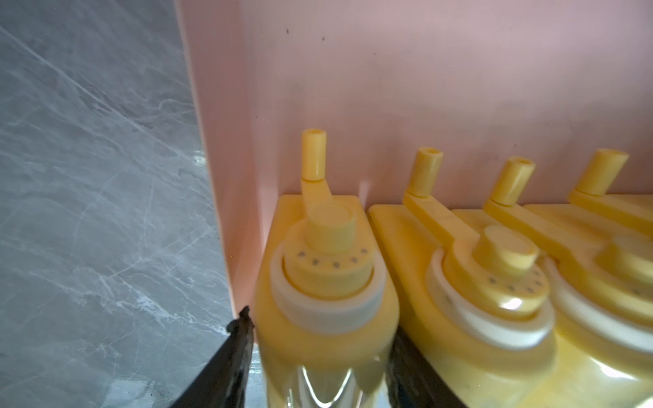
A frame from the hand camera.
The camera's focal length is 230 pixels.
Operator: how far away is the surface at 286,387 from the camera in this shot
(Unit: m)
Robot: Its depth is about 0.065m.
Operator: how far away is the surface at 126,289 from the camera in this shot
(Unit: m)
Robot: Its depth is about 0.158m.
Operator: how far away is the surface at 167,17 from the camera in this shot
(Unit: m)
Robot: Its depth is about 0.092m.
